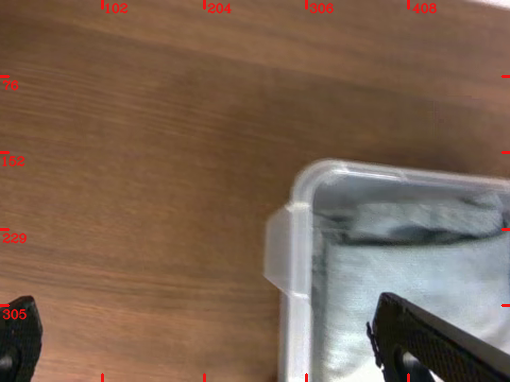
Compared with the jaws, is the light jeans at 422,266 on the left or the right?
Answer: right
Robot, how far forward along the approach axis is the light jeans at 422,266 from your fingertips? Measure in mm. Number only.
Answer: 112
